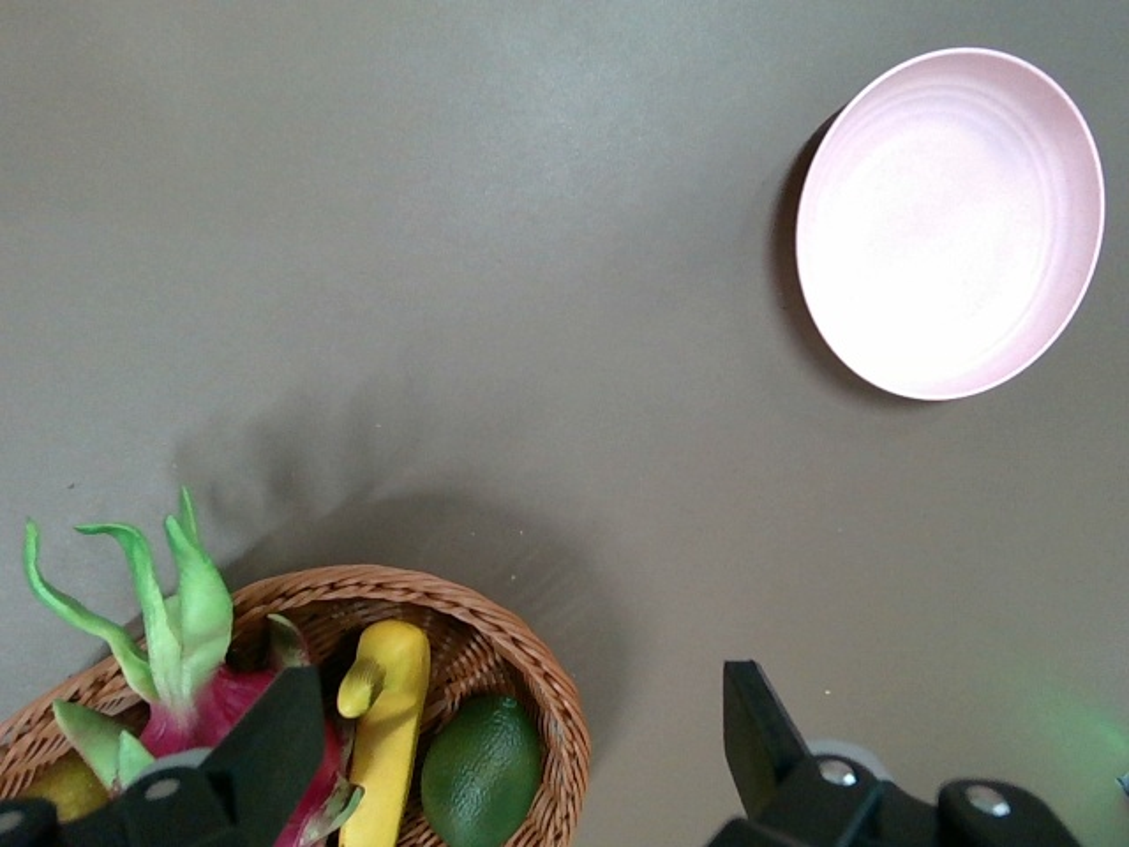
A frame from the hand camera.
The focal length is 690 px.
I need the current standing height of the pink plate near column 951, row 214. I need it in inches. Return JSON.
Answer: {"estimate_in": 0.8}
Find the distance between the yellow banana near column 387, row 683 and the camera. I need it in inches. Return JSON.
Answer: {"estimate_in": 12.4}
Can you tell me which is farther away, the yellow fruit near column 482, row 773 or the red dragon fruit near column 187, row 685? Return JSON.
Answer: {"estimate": "yellow fruit"}
